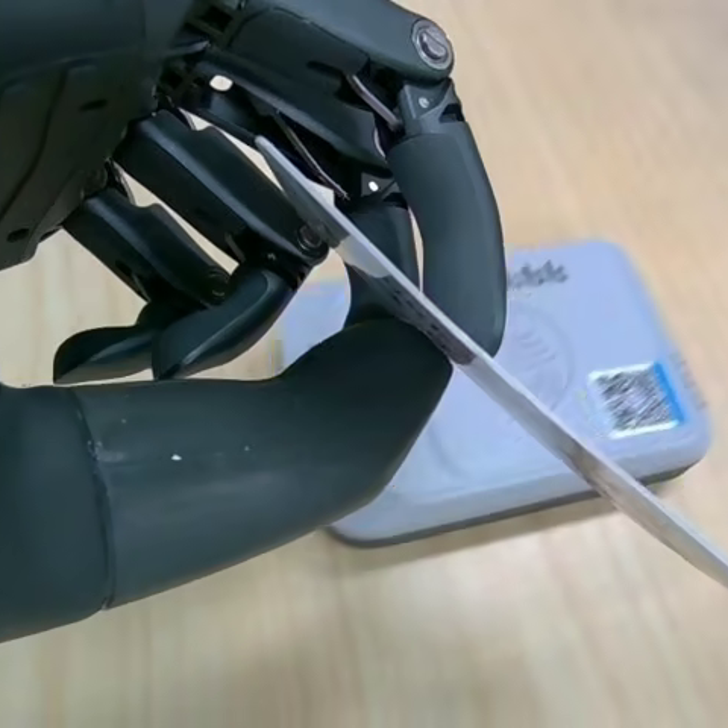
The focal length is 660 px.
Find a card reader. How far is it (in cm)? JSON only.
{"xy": [590, 355], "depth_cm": 19.2}
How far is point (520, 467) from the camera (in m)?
0.174
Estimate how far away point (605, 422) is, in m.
0.181
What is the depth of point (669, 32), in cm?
32.3
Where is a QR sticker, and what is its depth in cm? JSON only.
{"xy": [630, 387], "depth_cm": 18.7}
